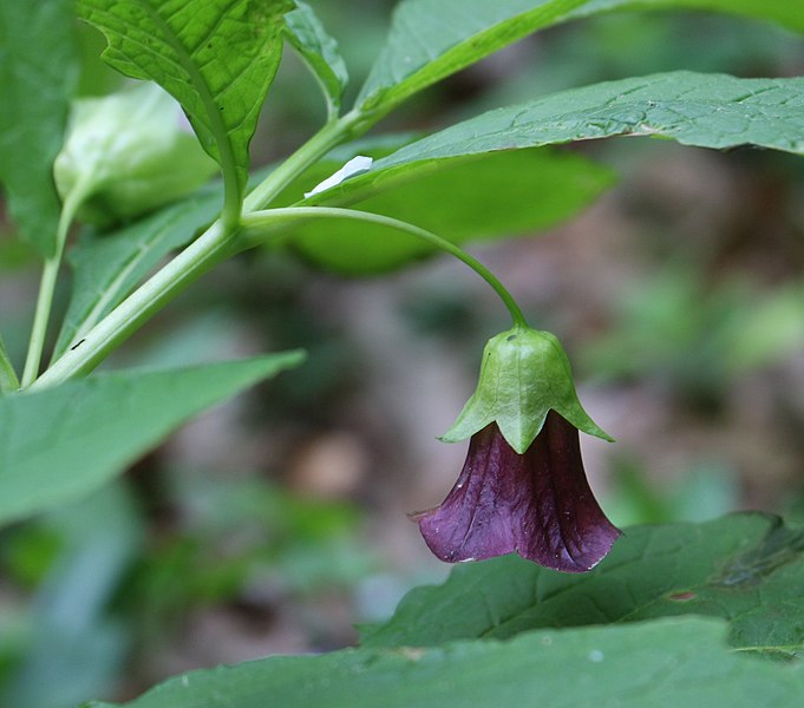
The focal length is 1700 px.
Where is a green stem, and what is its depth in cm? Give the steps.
Pixel: (187, 262)
Edge pixels: (31, 387), (354, 113)
Span in pixels = sqrt((354 - 31)**2 + (387 - 113)**2) = 424 px
Real span ~ 4.1 cm
Depth = focal length * real span / span in pixels = 1700 * 4.1 / 424 = 16.4 cm
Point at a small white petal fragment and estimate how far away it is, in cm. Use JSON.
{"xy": [342, 174], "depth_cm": 16.8}
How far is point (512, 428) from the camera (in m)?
0.174
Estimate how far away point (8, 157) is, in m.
0.159
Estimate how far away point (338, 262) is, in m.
0.236
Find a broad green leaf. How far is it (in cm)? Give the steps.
Pixel: (449, 207)
Edge pixels: (288, 242), (607, 171)
Span in pixels = sqrt((607 - 288)**2 + (242 - 171)**2) = 327 px
Real span ~ 4.4 cm
Depth = focal length * real span / span in pixels = 1700 * 4.4 / 327 = 22.9 cm
